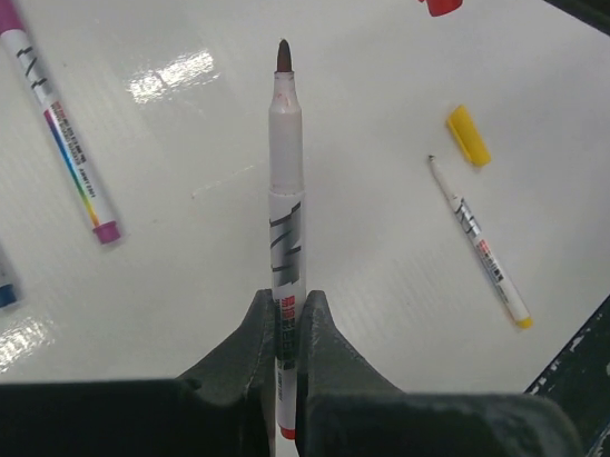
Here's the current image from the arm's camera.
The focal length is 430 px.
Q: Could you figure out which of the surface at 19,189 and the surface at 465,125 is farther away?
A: the surface at 465,125
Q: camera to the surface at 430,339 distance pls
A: 10.1 inches
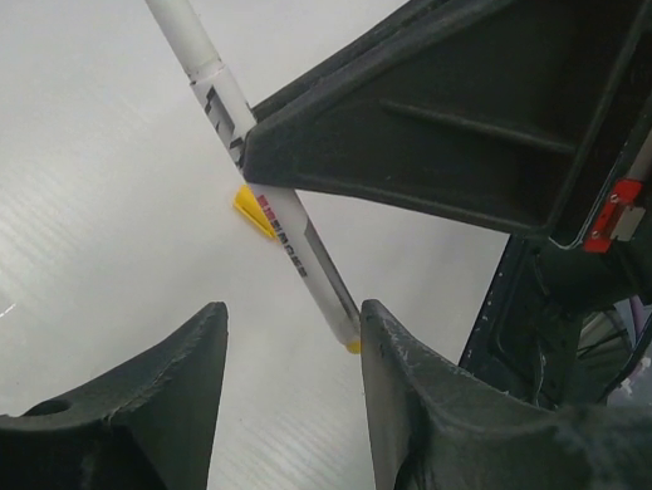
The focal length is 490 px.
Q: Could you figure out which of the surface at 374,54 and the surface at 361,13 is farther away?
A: the surface at 361,13
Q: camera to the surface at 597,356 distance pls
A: 15.5 inches
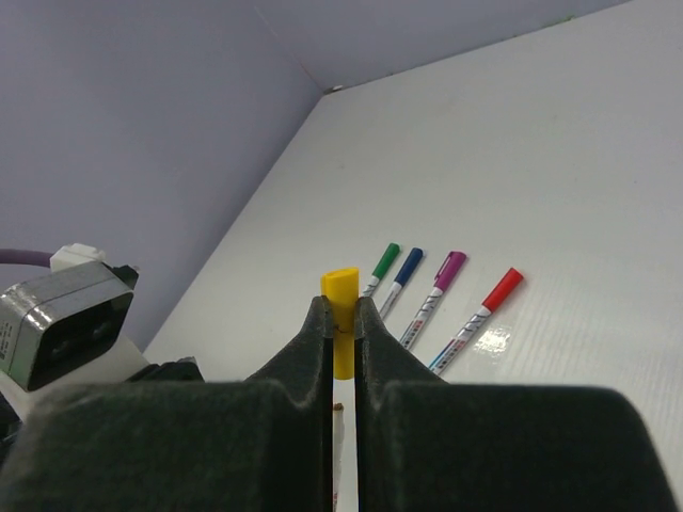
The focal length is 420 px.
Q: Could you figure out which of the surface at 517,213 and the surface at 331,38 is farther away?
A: the surface at 331,38
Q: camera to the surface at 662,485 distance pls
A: 1.2 inches
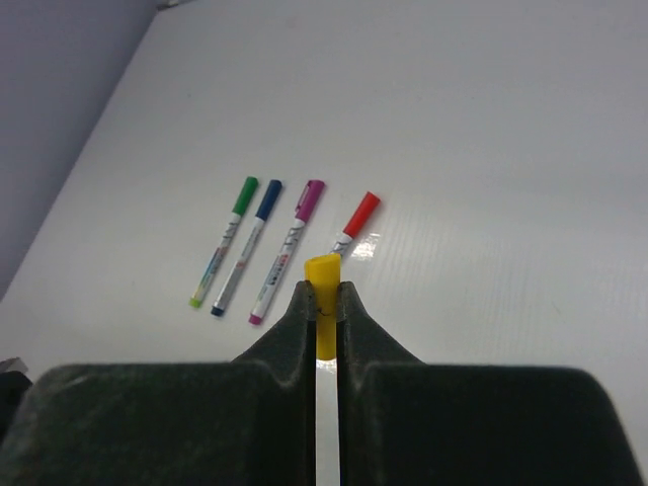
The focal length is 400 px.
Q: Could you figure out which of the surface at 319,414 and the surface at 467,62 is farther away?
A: the surface at 467,62
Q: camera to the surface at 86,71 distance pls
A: 26.9 inches
